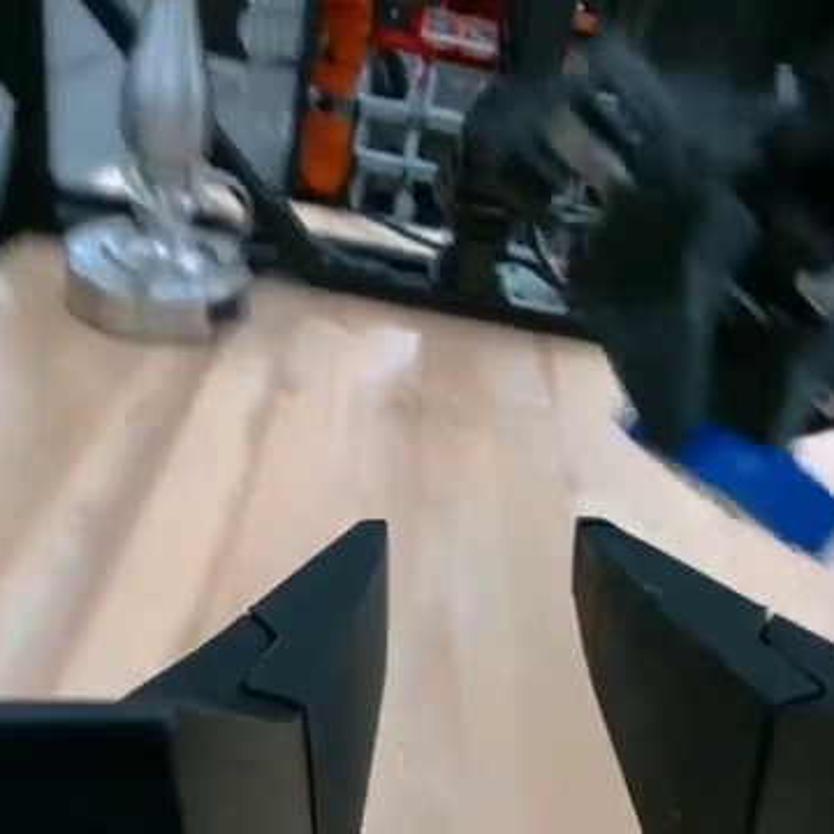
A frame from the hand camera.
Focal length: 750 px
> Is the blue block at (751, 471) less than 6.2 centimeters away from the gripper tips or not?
no
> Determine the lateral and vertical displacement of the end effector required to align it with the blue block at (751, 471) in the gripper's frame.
right 9.1 centimeters and down 3.6 centimeters
